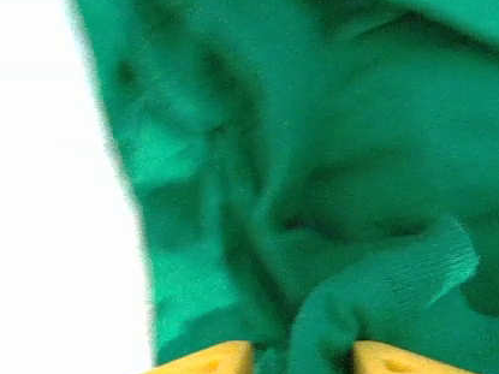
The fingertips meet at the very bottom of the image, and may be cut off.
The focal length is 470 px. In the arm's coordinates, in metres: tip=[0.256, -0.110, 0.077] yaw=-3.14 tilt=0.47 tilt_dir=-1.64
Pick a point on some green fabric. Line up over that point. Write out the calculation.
Green fabric: at (399, 114)
Spot straight below the gripper: (302, 366)
Offset right in the picture ≈ 0.025 m
Offset up in the picture ≈ 0.054 m
Picture right, in the arm's axes = (cos(yaw), sin(yaw)) = (cos(-3.14), sin(-3.14)) = (-1.000, -0.002)
Picture up, in the arm's axes = (-sin(yaw), cos(yaw)) = (0.002, -1.000)
Move = offset right × picture right + offset up × picture up = 0.025 × (-1.000, -0.002) + 0.054 × (0.002, -1.000) = (-0.025, -0.054) m
Target = tip + move = (0.256, -0.110) + (-0.025, -0.054) = (0.231, -0.164) m
Distance to move = √((-0.025)² + (-0.054)²) = 0.060 m
Already lined up (within 0.02 m)? 0.060 ≥ 0.02, so no
